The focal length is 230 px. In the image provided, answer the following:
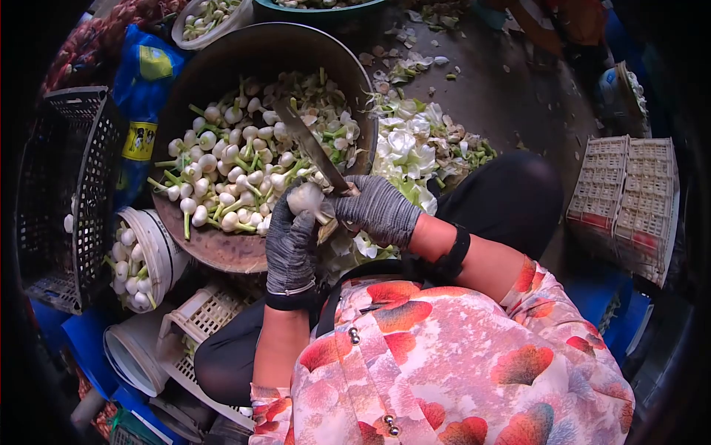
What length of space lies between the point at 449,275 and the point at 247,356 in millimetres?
343

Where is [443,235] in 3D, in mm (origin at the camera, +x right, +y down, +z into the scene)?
(102, 11, 256)

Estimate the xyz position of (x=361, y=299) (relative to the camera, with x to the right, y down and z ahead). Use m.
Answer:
(0.007, 0.097, 0.296)

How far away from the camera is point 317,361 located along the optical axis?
0.20m

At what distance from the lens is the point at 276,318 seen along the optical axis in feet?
0.92

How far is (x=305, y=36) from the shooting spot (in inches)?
16.51

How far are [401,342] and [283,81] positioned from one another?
73.7 cm

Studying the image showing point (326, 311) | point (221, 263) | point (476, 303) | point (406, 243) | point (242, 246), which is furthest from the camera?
point (242, 246)

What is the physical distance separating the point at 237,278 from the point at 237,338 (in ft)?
1.38

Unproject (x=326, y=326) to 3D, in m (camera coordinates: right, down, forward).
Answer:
(-0.043, 0.138, 0.295)

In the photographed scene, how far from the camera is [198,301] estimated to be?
524 mm

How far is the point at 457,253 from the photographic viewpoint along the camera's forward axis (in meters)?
0.26

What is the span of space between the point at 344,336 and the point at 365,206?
0.15 meters

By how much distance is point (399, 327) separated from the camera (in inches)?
7.95

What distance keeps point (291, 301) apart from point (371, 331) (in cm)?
12.6

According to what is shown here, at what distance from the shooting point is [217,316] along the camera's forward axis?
54.9cm

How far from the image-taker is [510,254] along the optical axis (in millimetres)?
247

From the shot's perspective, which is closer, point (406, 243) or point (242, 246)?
point (406, 243)

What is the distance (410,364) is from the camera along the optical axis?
0.548 feet

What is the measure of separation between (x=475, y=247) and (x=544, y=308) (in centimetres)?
12.5

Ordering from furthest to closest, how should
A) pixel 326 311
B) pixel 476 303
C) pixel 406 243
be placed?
pixel 326 311
pixel 406 243
pixel 476 303

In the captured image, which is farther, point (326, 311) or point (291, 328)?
point (326, 311)
